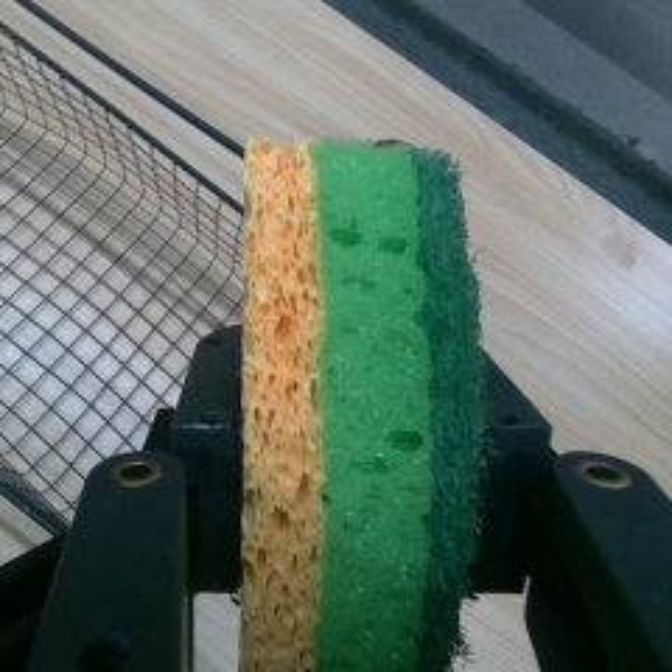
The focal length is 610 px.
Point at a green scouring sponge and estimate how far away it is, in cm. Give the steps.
Location: (365, 415)
Endpoints: (243, 404), (479, 405)
Apparent span = √((479 − 243)² + (405 − 404)²) = 236 px
Actual span ≈ 2.6 cm
Distance from the camera = focal length × actual span ÷ apparent span = 610 × 2.6 ÷ 236 = 6.7 cm
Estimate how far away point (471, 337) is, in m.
0.067
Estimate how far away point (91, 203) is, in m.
0.330
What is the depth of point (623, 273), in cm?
38.9
